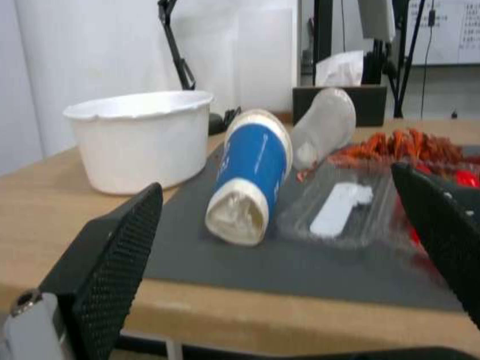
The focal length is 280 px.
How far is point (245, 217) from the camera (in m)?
0.273
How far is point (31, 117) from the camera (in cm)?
95.0
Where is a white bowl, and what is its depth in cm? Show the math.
Pixel: (141, 138)
Opposite edges: (79, 151), (208, 133)
Size in pixels = √((208 - 79)² + (151 - 133)²) = 130 px
Real size ≈ 19.0 cm
Distance from the camera = focal length · real size / size in pixels = 280 · 19.0 / 130 = 40.9 cm
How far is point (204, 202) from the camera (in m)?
0.376
